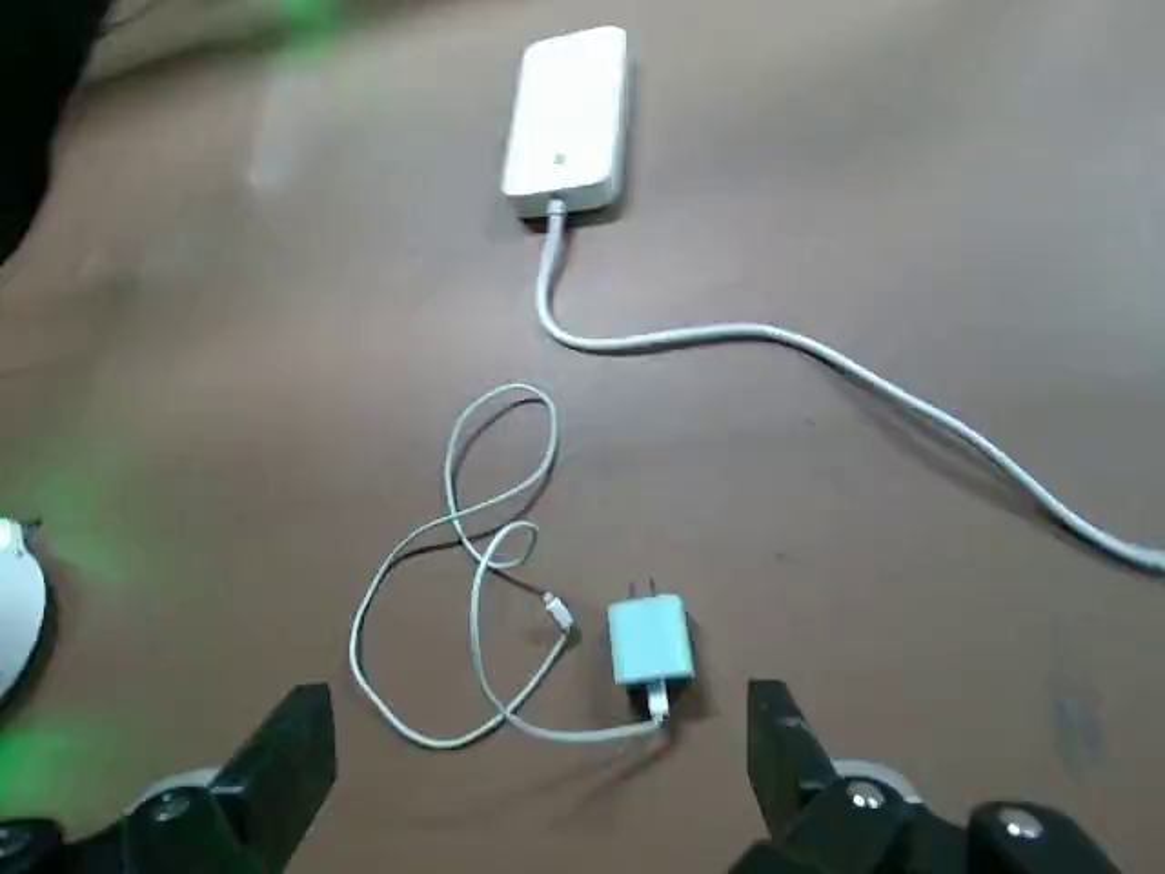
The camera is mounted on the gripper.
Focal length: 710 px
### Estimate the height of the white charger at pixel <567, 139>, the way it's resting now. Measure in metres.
Approx. 0.029m.

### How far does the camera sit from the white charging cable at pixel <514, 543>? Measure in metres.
Approx. 0.455m.

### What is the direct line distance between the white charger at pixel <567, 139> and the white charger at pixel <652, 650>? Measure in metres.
Approx. 0.398m.

